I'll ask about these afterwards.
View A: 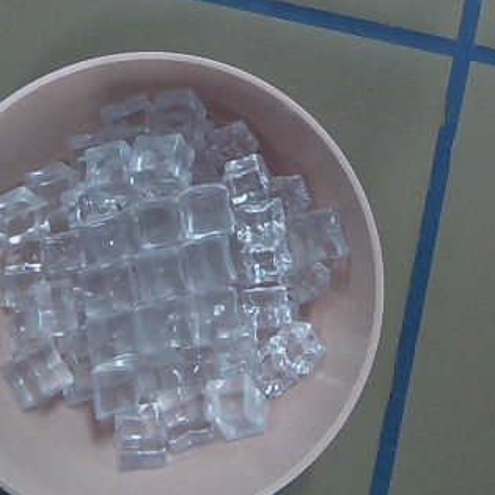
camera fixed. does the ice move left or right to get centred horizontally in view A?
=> right
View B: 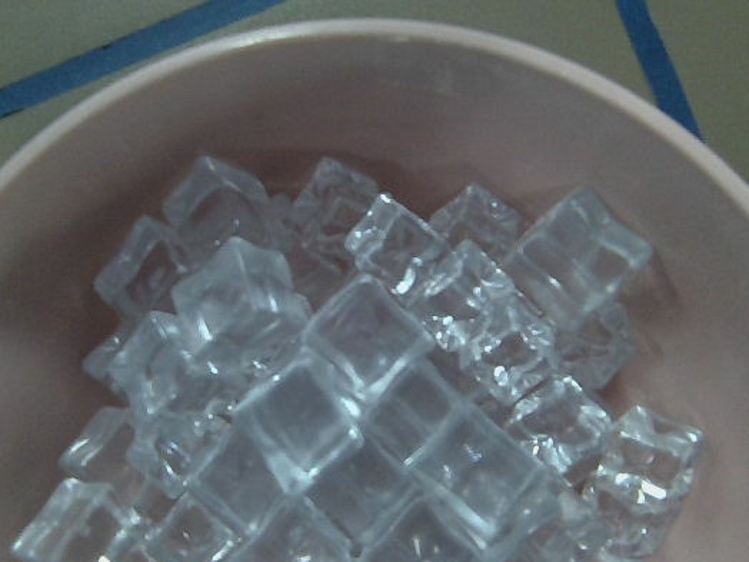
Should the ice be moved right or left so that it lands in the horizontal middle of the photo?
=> left
